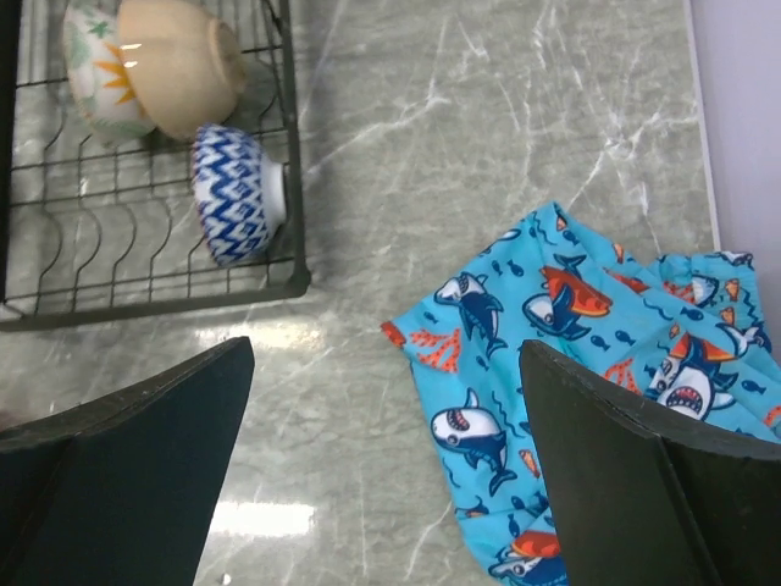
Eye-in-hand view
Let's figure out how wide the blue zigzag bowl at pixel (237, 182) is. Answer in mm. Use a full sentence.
To fit around the blue zigzag bowl at pixel (237, 182), the fingers should spread 67 mm.
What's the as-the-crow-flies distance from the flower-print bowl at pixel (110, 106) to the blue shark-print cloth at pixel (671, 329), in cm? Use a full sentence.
The vector from the flower-print bowl at pixel (110, 106) to the blue shark-print cloth at pixel (671, 329) has a length of 48 cm.
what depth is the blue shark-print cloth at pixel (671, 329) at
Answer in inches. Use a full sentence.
The blue shark-print cloth at pixel (671, 329) lies at roughly 14 in from the camera.
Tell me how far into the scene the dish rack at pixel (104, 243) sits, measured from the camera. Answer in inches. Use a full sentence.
Measured from the camera, the dish rack at pixel (104, 243) is 18 in away.
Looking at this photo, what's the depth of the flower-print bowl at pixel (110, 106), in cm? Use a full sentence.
The flower-print bowl at pixel (110, 106) is at a depth of 39 cm.
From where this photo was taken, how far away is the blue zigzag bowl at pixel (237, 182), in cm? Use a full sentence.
The z-distance from the camera to the blue zigzag bowl at pixel (237, 182) is 34 cm.
